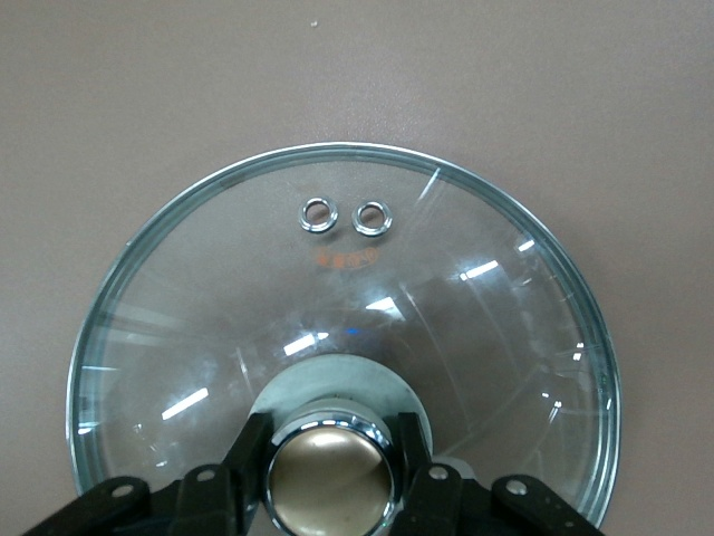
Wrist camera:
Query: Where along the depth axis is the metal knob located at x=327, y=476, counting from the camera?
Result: The metal knob located at x=327, y=476 appears at a camera distance of 0.132 m.
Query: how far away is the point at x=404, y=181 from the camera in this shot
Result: The z-distance from the camera to the point at x=404, y=181 is 0.182 m.
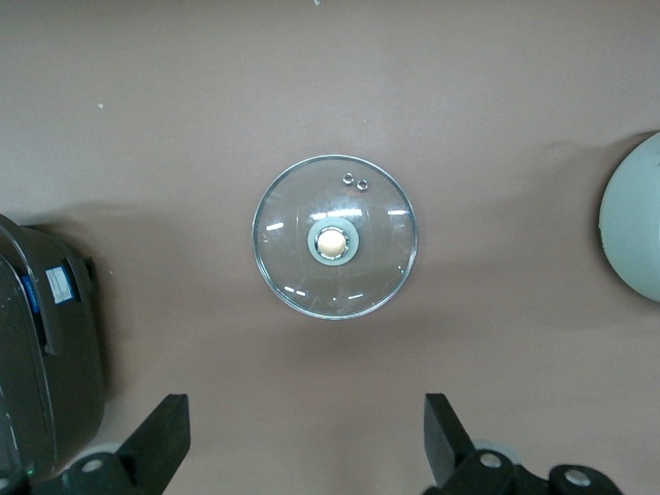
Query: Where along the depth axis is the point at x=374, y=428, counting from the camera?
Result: The point at x=374, y=428 appears at a camera distance of 0.624 m.
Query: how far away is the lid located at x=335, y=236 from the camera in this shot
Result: The z-distance from the camera to the lid located at x=335, y=236 is 0.540 m.
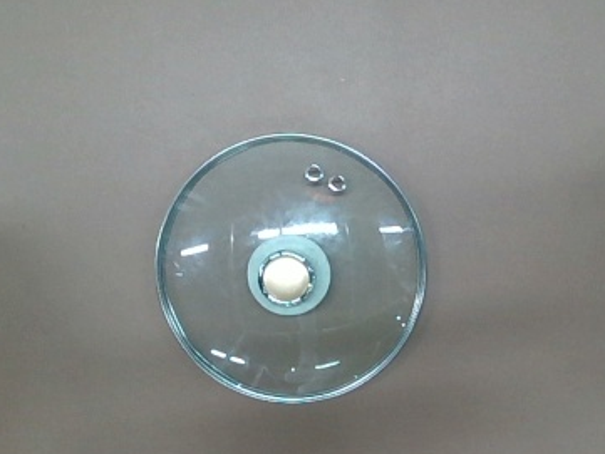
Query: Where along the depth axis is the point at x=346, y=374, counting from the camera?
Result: The point at x=346, y=374 appears at a camera distance of 0.578 m.
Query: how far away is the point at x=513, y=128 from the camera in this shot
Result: The z-distance from the camera to the point at x=513, y=128 is 0.564 m.
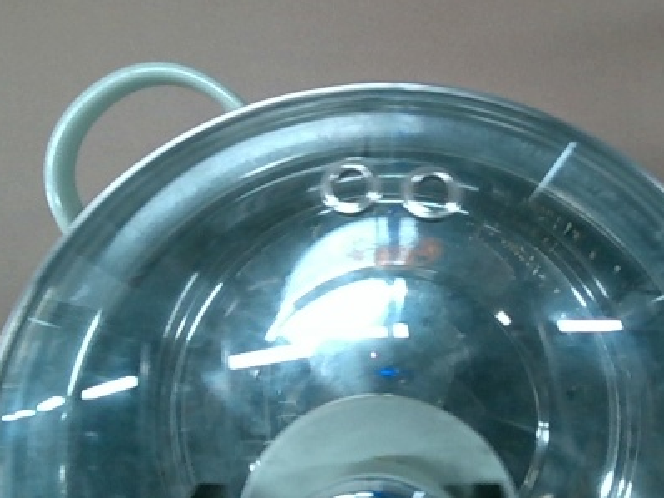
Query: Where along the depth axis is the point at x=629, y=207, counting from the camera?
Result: The point at x=629, y=207 appears at a camera distance of 0.173 m.
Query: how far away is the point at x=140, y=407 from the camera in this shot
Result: The z-distance from the camera to the point at x=140, y=407 is 0.206 m.
